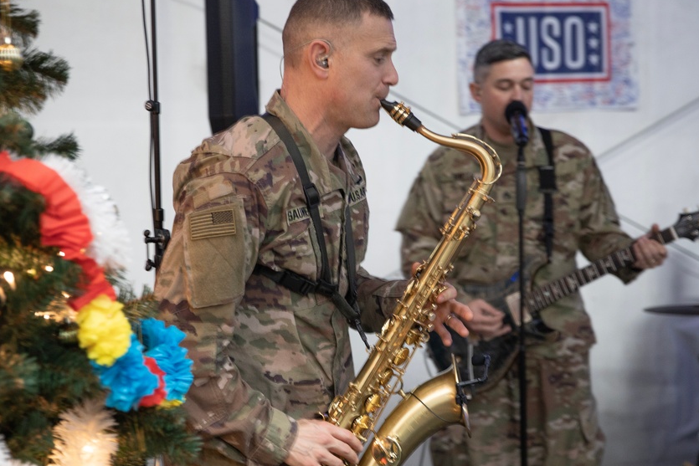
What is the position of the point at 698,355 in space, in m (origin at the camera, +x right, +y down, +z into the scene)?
(2.06, 0.73, 5.14)

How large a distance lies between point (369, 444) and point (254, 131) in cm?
94

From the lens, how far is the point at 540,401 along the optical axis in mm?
3760

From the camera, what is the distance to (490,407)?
370 cm

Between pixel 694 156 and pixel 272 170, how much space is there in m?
3.91

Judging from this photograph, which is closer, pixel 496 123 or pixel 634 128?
pixel 496 123

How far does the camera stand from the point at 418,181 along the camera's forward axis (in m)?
3.86

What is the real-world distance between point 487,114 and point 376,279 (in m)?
1.53

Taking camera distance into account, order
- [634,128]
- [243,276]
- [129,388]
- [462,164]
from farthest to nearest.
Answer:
[634,128] > [462,164] > [243,276] > [129,388]

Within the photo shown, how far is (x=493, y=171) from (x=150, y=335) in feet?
5.05

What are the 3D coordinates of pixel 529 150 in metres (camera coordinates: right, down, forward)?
(0.77, -0.36, 3.77)

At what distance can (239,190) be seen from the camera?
6.61ft

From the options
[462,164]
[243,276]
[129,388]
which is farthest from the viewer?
[462,164]

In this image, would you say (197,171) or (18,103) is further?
(197,171)

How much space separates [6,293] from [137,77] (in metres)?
2.94

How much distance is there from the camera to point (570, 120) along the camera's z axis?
4.96 meters

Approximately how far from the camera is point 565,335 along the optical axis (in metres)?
3.73

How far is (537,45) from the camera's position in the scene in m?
4.89

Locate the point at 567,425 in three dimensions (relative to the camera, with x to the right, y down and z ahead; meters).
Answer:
(0.92, 0.81, 3.69)

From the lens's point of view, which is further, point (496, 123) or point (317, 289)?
point (496, 123)

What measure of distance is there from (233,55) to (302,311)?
3.53ft

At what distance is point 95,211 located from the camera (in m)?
1.34

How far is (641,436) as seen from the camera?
532 cm
